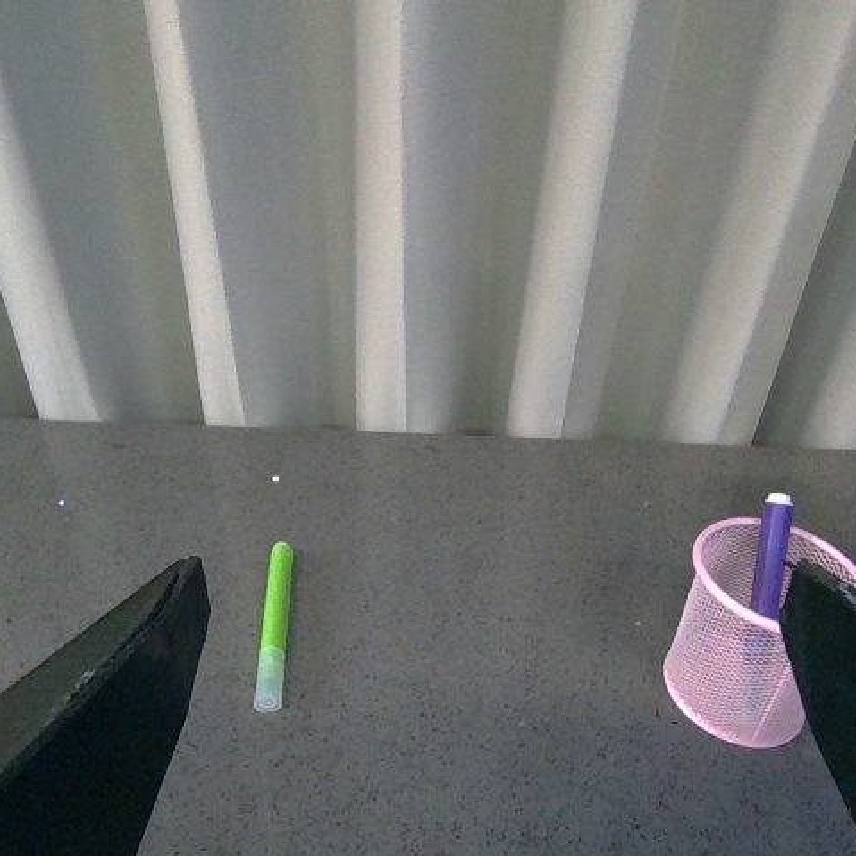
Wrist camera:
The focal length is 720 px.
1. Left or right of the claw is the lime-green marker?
left
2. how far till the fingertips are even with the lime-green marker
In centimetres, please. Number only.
25.0
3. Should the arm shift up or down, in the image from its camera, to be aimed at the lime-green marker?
down
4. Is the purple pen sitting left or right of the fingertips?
right
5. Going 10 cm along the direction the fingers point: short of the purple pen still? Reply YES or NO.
YES.
